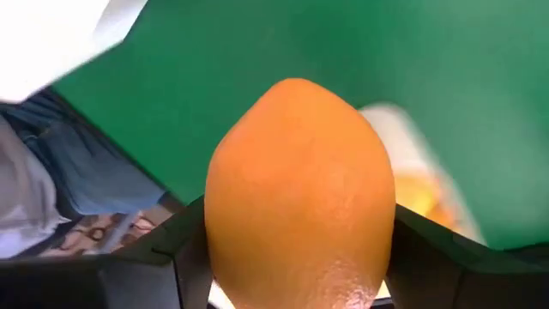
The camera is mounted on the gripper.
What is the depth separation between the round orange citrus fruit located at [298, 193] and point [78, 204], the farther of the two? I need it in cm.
60.1
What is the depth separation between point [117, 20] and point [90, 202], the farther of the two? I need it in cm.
49.6
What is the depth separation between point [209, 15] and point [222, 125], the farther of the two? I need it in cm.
5.0
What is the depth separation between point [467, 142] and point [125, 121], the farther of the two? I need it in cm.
6.6
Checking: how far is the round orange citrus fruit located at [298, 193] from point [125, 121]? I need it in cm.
23.8
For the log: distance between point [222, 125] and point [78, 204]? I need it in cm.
63.5
